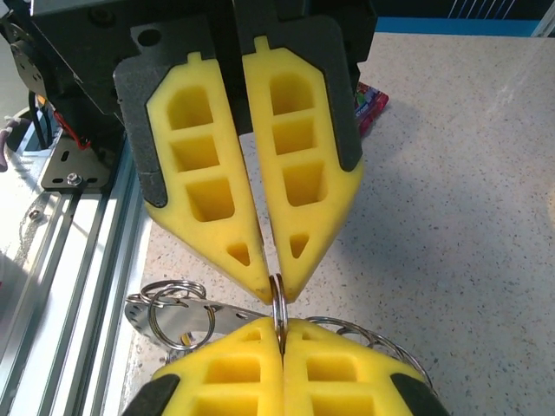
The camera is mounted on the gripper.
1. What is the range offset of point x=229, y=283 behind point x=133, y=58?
22.3cm more distance.
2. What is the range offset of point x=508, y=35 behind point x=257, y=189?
25.6cm more distance.
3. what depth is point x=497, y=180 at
About 40.2cm.
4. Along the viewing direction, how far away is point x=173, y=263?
It's 31.9cm away.
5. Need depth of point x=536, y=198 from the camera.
Roughly 39.1cm from the viewpoint.
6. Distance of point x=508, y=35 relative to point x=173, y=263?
roughly 72.0cm
